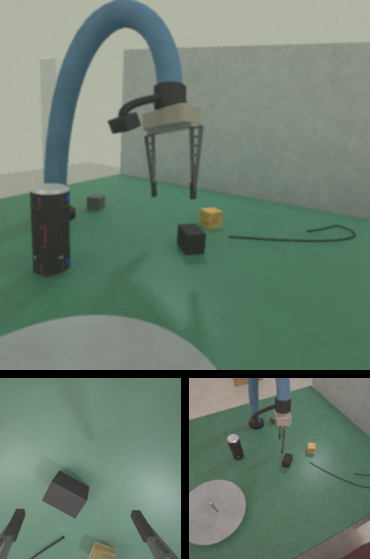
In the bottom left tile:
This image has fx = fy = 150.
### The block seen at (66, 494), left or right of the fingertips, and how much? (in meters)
0.013 meters left

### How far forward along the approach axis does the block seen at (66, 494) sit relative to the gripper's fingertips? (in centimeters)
about 6.1 centimeters

